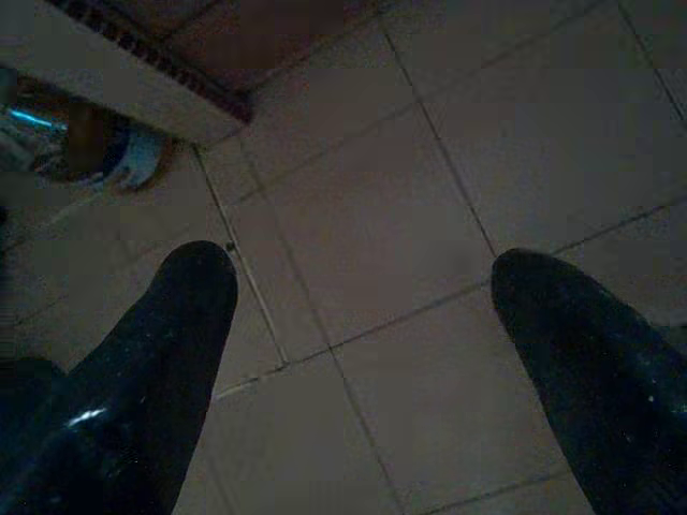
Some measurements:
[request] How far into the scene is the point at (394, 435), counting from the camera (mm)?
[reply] About 691 mm from the camera.
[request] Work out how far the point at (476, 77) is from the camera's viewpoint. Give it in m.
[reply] The camera is 0.659 m from the point at (476, 77).
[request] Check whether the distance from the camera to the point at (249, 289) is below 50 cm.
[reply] no
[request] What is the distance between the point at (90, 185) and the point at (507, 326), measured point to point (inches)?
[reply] It's about 28.7 in.
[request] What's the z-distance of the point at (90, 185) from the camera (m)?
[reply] Estimated at 0.673 m.
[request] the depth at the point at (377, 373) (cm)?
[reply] Somewhere near 69.7 cm.
